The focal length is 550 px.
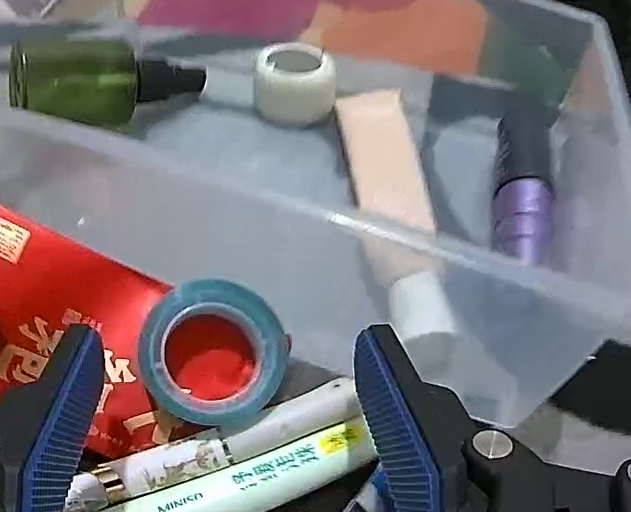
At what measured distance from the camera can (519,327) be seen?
0.403ft

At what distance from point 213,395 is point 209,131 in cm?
14.4

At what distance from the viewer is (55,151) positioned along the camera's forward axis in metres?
0.135

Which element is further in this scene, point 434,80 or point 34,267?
point 434,80

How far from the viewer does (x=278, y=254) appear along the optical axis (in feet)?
0.439

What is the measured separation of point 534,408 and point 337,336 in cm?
6.4

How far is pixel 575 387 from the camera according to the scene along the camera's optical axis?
17.5cm

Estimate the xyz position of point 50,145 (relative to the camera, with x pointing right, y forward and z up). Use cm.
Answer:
(-7.1, 13.3, 2.9)

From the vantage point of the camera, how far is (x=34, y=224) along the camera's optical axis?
0.142 meters

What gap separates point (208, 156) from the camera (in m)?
0.236

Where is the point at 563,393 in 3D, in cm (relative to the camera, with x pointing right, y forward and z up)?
(8.7, 17.3, -4.9)

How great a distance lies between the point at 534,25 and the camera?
21.2cm

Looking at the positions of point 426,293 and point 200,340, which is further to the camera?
point 200,340

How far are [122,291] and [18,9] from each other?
0.506 ft

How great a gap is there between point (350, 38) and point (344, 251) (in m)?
0.162

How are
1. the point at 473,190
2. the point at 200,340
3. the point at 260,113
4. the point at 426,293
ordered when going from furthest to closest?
1. the point at 260,113
2. the point at 473,190
3. the point at 200,340
4. the point at 426,293

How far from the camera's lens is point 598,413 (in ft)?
0.552
